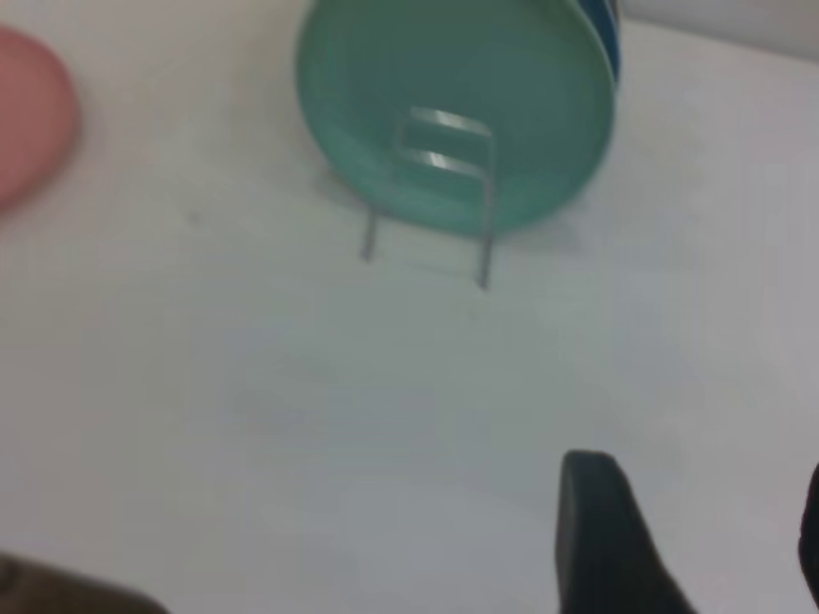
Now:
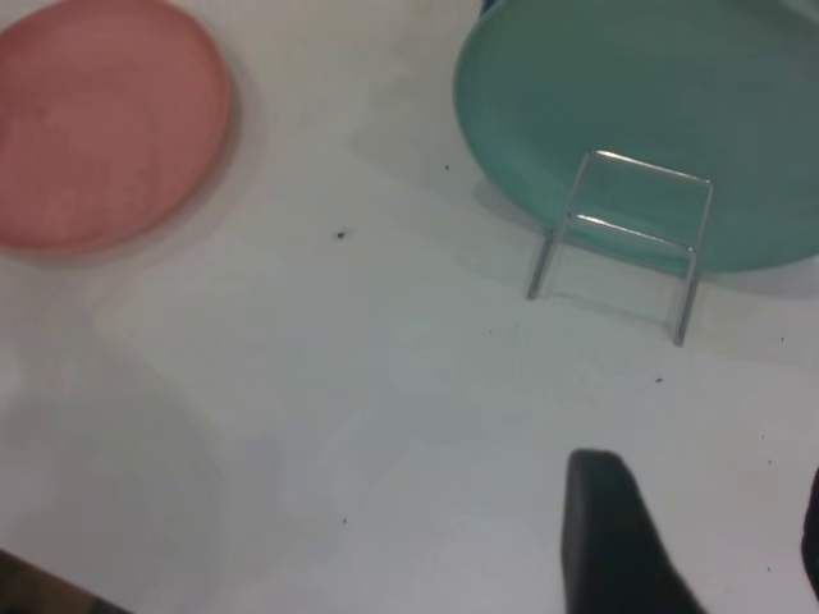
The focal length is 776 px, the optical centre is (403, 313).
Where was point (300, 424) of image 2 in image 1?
[165, 367]
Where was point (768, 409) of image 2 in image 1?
[553, 327]
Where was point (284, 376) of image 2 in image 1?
[148, 330]
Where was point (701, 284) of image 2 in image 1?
[495, 240]
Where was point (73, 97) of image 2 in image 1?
out of view
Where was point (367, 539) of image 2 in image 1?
[235, 453]
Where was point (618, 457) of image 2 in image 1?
[445, 369]
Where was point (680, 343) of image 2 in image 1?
[484, 285]
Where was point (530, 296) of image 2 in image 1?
[365, 255]
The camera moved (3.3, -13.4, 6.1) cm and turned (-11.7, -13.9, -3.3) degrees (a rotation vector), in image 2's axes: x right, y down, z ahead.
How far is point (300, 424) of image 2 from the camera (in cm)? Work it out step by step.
In image 1: (165, 367)
Lens distortion: small
With the camera's turn undone = (165, 367) rotated by (11.7, 13.9, 3.3) degrees = (362, 200)
Shift in y = 200 − 424 = -224 px
Pixels from centre = 200 − 313 = -113 px
Depth = (focal length × move down − pixels from centre × move ahead) ÷ shift = (776 × (-13.4) − (-113) × 6.1) ÷ (-224) = (-10398.4 − (-689.3)) ÷ (-224) = -9709.1 ÷ (-224) = 43.3 cm
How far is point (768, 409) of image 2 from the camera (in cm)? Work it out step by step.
In image 1: (553, 327)
Lens distortion: small
With the camera's turn undone = (553, 327) rotated by (11.7, 13.9, 3.3) degrees = (771, 176)
Shift in y = 176 − 409 = -233 px
Pixels from centre = 176 − 313 = -137 px
Depth = (focal length × move down − pixels from centre × move ahead) ÷ shift = (776 × (-13.4) − (-137) × 6.1) ÷ (-233) = (-10398.4 − (-835.7)) ÷ (-233) = -9562.7 ÷ (-233) = 41.0 cm
